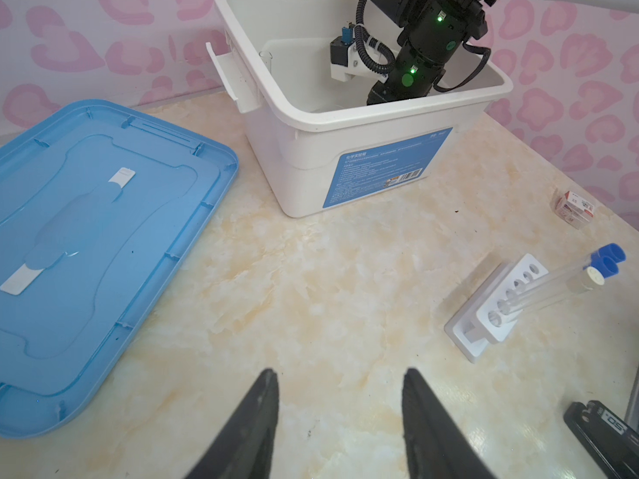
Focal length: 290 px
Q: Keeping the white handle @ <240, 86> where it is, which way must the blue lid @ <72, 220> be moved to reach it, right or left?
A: right
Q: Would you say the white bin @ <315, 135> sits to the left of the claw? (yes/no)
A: yes
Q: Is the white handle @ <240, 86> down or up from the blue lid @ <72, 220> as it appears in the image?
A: up
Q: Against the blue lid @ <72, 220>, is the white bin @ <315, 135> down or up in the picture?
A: up
